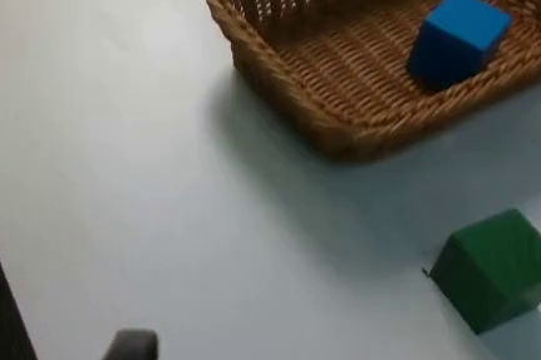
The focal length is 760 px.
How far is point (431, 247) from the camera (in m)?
0.517
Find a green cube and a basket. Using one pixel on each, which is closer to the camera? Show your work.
Green cube: at (500, 267), depth ≈ 44.9 cm
Basket: at (290, 98), depth ≈ 51.4 cm
Compare the depths: 44.9 < 51.4
Answer: green cube
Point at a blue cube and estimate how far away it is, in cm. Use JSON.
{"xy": [460, 40], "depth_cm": 55.4}
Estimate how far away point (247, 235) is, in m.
0.517
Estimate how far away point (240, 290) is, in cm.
49.0
